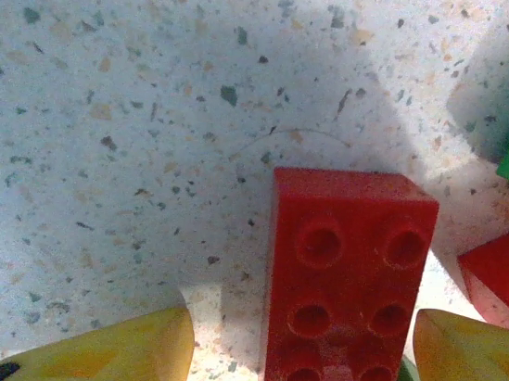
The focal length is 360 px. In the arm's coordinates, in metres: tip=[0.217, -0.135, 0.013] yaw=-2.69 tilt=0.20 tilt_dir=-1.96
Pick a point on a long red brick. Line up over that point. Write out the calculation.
Long red brick: pixel (348, 252)
Where the gripper would land: (301, 328)
Gap right in the picture ≈ 0.008 m
Gap up in the picture ≈ 0.028 m
Picture right, in the arm's axes = (cos(yaw), sin(yaw)) = (cos(-2.69), sin(-2.69)) = (-0.900, -0.436)
Picture up, in the arm's axes = (-sin(yaw), cos(yaw)) = (0.436, -0.900)
Move = gap right × picture right + gap up × picture up = 0.008 × (-0.900, -0.436) + 0.028 × (0.436, -0.900) = (0.005, -0.029) m
New position = tip + move = (0.217, -0.135) + (0.005, -0.029) = (0.222, -0.164) m
Length of the move = √(0.005² + (-0.029)²) = 0.029 m
Lined up before moving (within 0.02 m)? 0.029 ≥ 0.02, so no
